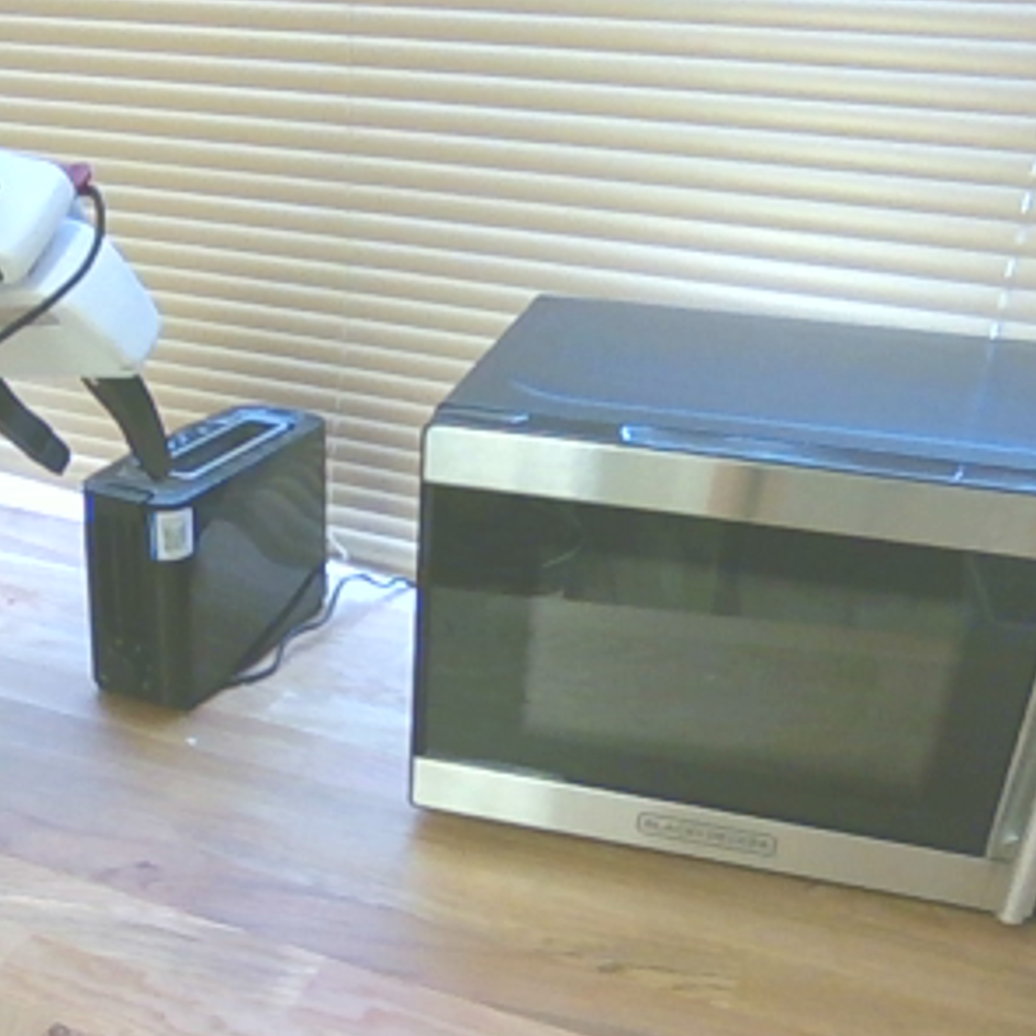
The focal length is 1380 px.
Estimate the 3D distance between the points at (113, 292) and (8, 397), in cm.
15.8
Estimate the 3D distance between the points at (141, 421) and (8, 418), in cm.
9.7
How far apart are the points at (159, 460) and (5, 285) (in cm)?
15.4
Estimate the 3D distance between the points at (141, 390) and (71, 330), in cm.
7.4
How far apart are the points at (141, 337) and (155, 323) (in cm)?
1.3
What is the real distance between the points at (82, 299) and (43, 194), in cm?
5.1
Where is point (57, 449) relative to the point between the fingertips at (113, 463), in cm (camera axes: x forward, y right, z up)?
1.4, -3.7, 1.1
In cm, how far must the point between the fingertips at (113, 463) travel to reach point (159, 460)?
5.2
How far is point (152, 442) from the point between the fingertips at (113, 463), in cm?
5.9
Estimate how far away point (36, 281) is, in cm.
67.0
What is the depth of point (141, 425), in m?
0.783
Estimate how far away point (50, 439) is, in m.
0.854
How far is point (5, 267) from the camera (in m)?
0.658
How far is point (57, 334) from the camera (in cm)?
71.5
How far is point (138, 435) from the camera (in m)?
0.787
